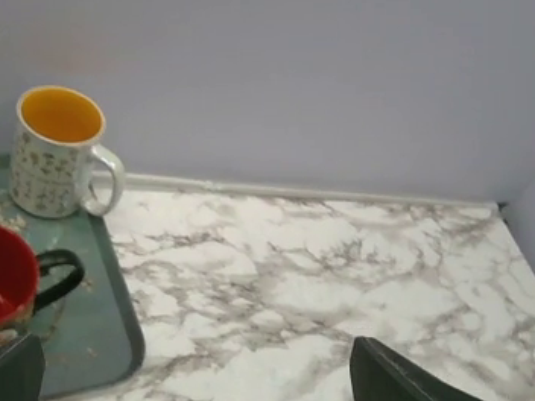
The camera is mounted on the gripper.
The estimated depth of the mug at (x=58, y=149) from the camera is fifty-nine centimetres.
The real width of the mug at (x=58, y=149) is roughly ten centimetres.
